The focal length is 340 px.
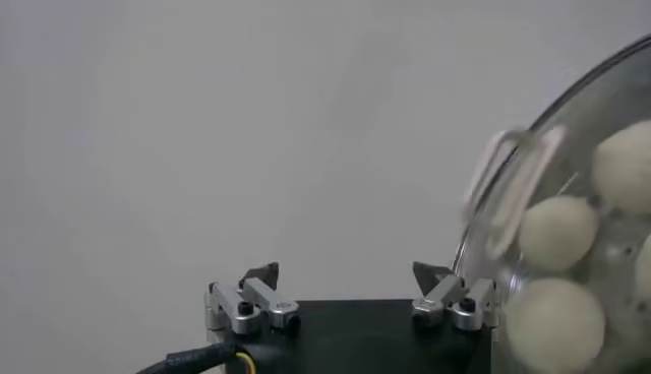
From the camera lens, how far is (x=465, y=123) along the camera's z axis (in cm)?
58.0

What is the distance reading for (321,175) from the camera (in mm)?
599

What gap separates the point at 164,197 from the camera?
62.3 centimetres

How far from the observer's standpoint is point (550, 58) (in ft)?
1.881

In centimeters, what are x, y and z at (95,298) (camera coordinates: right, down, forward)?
(-43.6, 20.2, 61.7)

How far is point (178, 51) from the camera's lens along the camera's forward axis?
637 millimetres

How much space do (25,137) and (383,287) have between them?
72.8 centimetres

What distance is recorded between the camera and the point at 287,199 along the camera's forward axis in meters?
0.604

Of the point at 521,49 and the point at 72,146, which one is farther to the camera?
the point at 72,146

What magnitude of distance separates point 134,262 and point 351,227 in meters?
0.408

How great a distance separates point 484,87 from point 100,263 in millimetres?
767

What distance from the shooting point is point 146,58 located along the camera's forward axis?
2.097ft

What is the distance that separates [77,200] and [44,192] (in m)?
0.065

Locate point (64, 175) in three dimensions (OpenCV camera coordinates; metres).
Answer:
(-0.501, -0.028, 0.627)

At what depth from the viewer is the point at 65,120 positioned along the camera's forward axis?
631 mm

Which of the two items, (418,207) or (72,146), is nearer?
(418,207)
